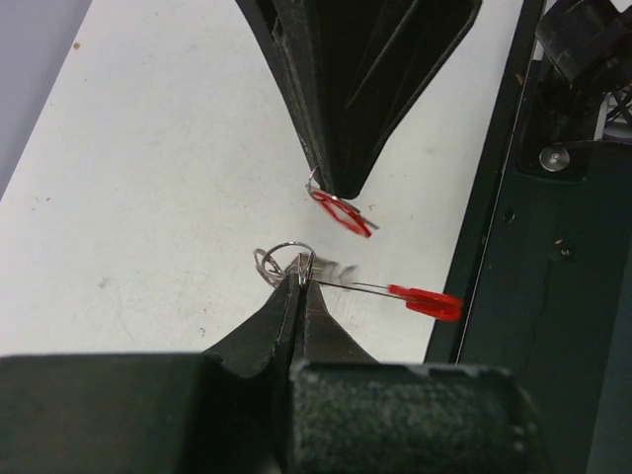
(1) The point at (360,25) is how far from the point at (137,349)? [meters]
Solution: Approx. 0.513 m
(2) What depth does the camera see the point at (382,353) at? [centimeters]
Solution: Approx. 43.7 cm
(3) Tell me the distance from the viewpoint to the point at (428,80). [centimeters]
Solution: Approx. 13.0 cm
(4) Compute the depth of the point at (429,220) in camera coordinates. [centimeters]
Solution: Approx. 45.6 cm
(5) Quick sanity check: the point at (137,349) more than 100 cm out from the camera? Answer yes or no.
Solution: No
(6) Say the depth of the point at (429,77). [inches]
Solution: Approx. 5.1 in
